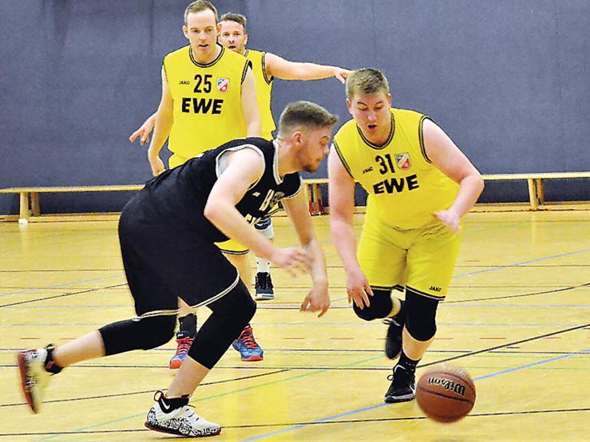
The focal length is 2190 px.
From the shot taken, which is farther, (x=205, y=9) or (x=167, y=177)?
(x=205, y=9)

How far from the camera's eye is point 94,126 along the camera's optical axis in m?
31.6

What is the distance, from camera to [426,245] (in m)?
10.0

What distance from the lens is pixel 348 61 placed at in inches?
1142

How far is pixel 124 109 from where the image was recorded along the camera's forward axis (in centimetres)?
3124

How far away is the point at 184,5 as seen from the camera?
30455 millimetres

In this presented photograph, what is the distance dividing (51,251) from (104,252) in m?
0.97

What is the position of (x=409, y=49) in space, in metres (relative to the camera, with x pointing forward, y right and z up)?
(28.50, 1.50, 2.24)

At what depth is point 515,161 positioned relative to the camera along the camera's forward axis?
27762 mm

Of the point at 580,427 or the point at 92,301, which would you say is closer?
the point at 580,427

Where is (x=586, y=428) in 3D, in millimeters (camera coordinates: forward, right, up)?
(8389, 1116, -796)

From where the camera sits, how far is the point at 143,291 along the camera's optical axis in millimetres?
9266

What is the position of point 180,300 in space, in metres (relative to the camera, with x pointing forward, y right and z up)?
(9.91, -0.52, -0.36)

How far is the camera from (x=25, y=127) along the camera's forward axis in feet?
106

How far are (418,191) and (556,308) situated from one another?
4449 millimetres

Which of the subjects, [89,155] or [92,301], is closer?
[92,301]

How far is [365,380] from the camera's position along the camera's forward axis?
420 inches

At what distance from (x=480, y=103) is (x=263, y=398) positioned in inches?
719

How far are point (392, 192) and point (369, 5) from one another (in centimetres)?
1909

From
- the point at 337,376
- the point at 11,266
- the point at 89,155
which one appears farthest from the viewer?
the point at 89,155

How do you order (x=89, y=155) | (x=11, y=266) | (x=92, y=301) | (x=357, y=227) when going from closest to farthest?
(x=92, y=301) < (x=11, y=266) < (x=357, y=227) < (x=89, y=155)

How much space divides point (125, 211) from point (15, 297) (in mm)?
8418

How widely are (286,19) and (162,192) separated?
2048 centimetres
